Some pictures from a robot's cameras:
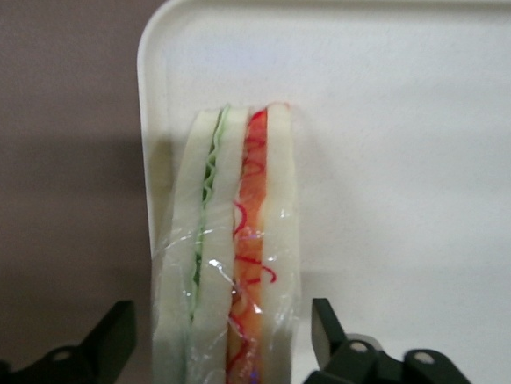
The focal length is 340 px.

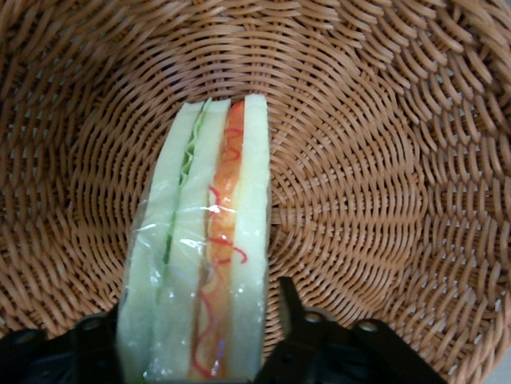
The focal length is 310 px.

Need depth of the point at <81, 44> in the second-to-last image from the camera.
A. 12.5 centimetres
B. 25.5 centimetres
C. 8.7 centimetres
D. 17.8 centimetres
D

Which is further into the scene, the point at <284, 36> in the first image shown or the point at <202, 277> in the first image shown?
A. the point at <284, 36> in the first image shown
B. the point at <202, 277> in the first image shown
A

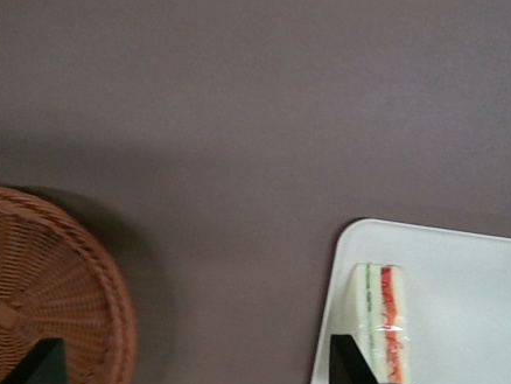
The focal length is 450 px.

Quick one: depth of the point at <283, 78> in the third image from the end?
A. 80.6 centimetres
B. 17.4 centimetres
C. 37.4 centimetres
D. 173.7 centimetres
B

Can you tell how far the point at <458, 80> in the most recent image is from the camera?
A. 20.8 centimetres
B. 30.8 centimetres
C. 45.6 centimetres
C

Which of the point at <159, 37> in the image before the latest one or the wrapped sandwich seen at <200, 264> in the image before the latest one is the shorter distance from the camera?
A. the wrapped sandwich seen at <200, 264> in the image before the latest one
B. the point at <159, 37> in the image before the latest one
A

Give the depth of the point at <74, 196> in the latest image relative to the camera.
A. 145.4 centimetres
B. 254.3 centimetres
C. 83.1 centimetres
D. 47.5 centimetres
D

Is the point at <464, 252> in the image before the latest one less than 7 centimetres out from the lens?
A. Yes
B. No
B

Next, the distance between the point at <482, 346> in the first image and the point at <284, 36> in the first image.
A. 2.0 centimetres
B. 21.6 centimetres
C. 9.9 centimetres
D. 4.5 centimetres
B

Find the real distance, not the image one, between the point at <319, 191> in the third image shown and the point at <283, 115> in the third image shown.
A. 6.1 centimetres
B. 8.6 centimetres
B

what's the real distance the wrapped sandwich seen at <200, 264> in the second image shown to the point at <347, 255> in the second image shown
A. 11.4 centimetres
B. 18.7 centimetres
A

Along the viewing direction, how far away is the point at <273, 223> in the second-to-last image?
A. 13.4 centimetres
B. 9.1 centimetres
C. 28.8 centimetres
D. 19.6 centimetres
D

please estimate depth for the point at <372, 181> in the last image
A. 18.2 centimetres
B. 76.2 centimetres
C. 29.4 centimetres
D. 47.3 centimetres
D

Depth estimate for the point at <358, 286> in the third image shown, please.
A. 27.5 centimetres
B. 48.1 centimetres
B

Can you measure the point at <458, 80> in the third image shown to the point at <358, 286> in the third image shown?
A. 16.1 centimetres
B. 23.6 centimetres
B

